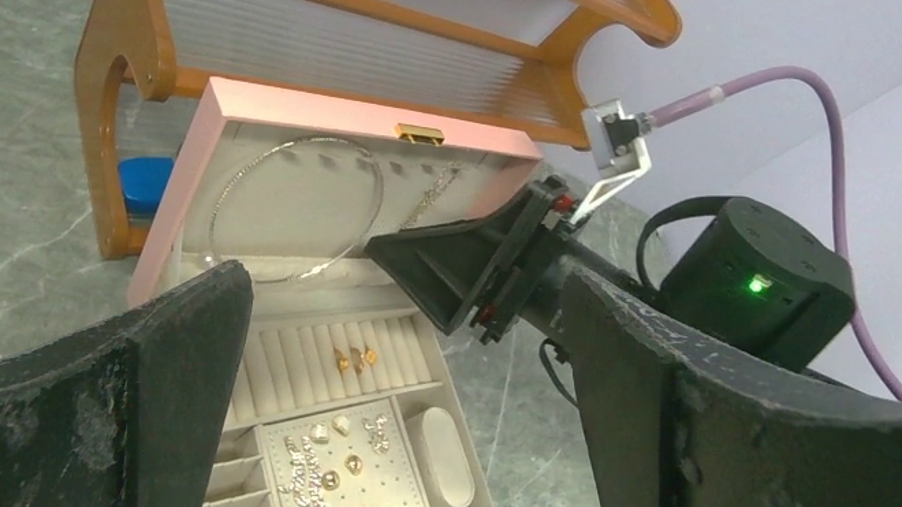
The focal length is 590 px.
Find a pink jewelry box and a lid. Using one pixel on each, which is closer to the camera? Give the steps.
Pink jewelry box: pixel (432, 168), depth ≈ 39.4 cm
Lid: pixel (312, 171), depth ≈ 34.2 cm
Depths: 34.2 < 39.4
Closer: lid
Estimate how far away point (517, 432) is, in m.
0.595
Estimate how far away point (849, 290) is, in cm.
26.5
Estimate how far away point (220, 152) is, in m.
0.299
